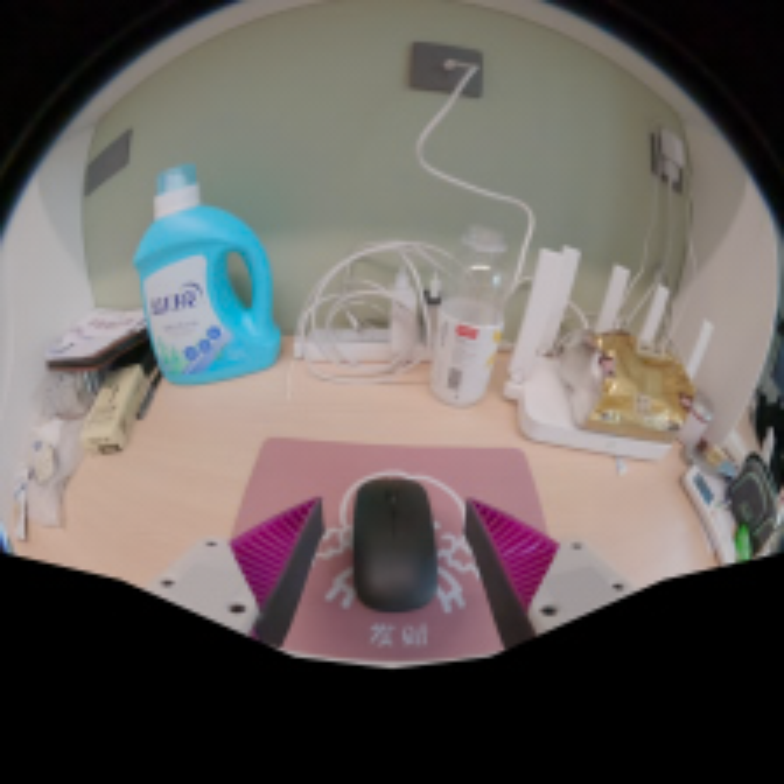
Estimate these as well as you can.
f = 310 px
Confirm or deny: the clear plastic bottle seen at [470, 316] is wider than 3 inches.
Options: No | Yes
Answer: No
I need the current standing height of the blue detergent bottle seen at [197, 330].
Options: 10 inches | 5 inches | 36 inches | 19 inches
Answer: 10 inches
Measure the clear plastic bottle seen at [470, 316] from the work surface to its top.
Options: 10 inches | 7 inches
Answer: 7 inches
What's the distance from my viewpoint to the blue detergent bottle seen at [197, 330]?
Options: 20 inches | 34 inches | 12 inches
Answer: 12 inches
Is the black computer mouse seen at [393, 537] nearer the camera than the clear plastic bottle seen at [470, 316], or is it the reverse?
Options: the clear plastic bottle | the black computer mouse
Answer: the black computer mouse
